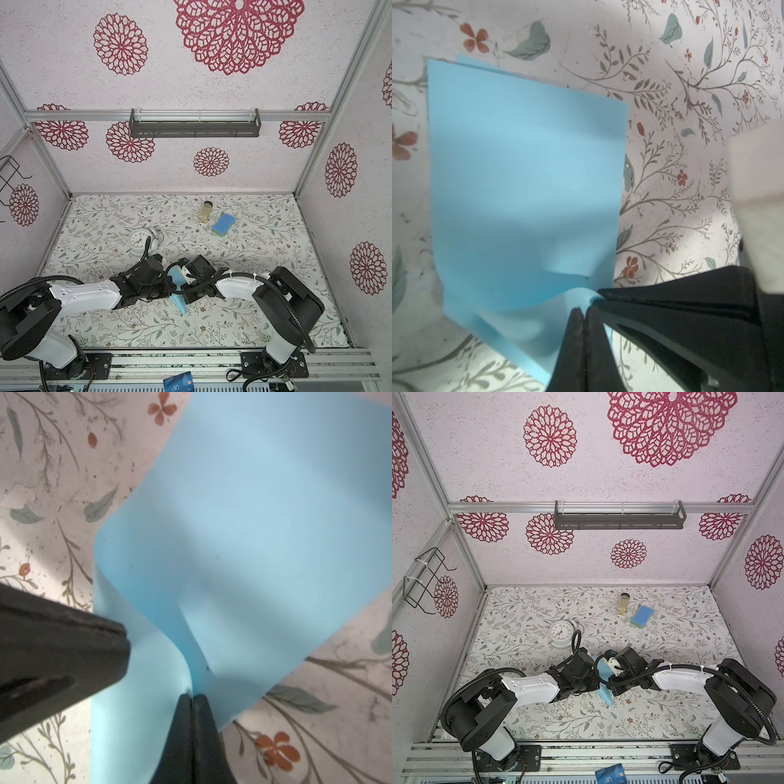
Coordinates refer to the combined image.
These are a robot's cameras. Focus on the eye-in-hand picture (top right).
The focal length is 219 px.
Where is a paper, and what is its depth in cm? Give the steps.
Location: (522, 183)
Edge pixels: (431, 217), (618, 229)
Size in the image = √((618 - 431)² + (229 - 217)²) = 187 px
Physical size ≈ 10.4 cm
Depth = focal length × physical size / size in the image = 219 × 10.4 / 187 = 12.2 cm
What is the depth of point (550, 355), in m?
0.118
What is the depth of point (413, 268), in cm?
8.8
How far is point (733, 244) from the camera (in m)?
0.253
